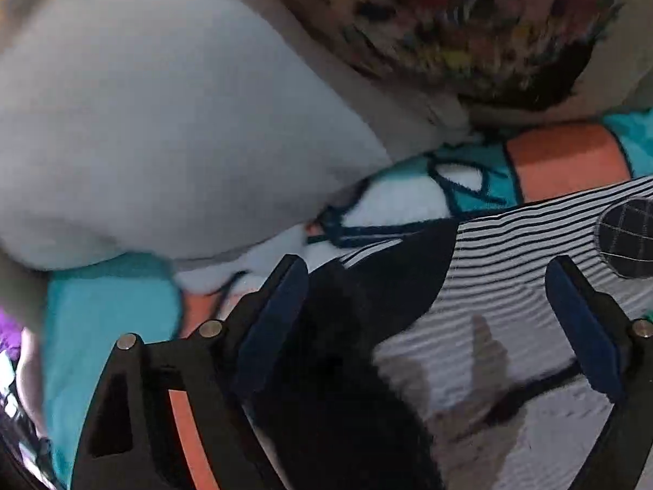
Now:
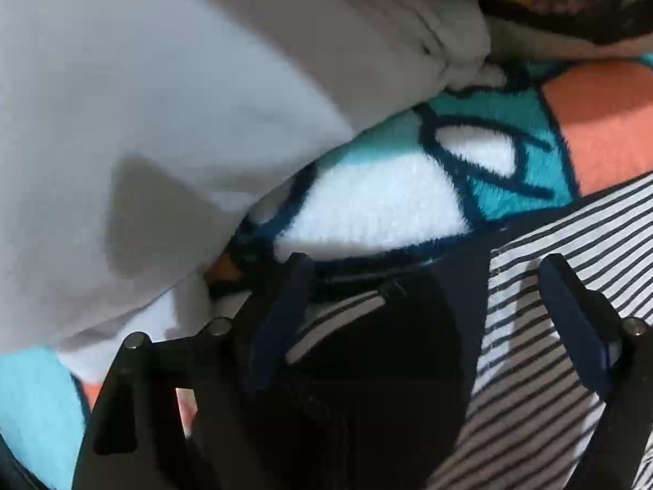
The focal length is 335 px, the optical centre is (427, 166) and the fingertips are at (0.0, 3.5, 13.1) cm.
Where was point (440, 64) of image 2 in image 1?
[439, 129]
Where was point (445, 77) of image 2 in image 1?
[443, 137]
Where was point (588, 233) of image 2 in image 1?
[518, 221]
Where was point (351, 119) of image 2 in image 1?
[388, 153]
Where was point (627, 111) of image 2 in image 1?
[569, 154]
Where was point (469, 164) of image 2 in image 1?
[453, 183]
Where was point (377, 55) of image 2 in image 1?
[399, 117]
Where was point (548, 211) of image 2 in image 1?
[499, 209]
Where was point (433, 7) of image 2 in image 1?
[433, 99]
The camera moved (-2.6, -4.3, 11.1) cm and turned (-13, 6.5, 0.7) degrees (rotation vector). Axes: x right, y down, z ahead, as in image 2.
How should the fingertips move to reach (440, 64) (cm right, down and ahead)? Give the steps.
Same point in image 1: (439, 129)
Lens distortion: small
Without the rotation = (439, 129) rotated by (13, -6.5, -0.7) degrees = (399, 48)
Parallax in x = 399 − 440 = -41 px
Pixels from centre = 399 − 427 = -28 px
Depth = (focal length × move right − pixels from centre × move ahead) ÷ parallax = (335 × (-2.6) − (-28) × 11.1) ÷ (-41) = (-871 − (-310.8)) ÷ (-41) = -560.2 ÷ (-41) = 13.7 cm
Right of the camera = (x − centre x) × depth ÷ focal length = (440 − 427) × 13.7 ÷ 335 = 0.5 cm
Down from the camera = (y − centre y) × depth ÷ focal length = (64 − 166) × 13.7 ÷ 335 = -4.2 cm
Offset = (right, down, depth) − fingertips = (0.5, -4.2, 13.7) − (0.0, 3.5, 13.1) = (0.5, -7.7, 0.6) cm
Between the fingers? no
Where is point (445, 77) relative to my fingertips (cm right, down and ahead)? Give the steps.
Same point in image 1: (443, 137)
Lens distortion: small
Without the rotation = (443, 137) rotated by (13, -6.5, -0.7) degrees = (404, 57)
Parallax in x = 404 − 445 = -41 px
Pixels from centre = 404 − 427 = -23 px
Depth = (focal length × move right − pixels from centre × move ahead) ÷ parallax = (335 × (-2.6) − (-23) × 11.1) ÷ (-41) = (-871 − (-255.3)) ÷ (-41) = -615.7 ÷ (-41) = 15.0 cm
Right of the camera = (x − centre x) × depth ÷ focal length = (445 − 427) × 15.0 ÷ 335 = 0.8 cm
Down from the camera = (y − centre y) × depth ÷ focal length = (77 − 166) × 15.0 ÷ 335 = -4.0 cm
Offset = (right, down, depth) − fingertips = (0.8, -4.0, 15.0) − (0.0, 3.5, 13.1) = (0.8, -7.5, 1.9) cm
Between the fingers? no
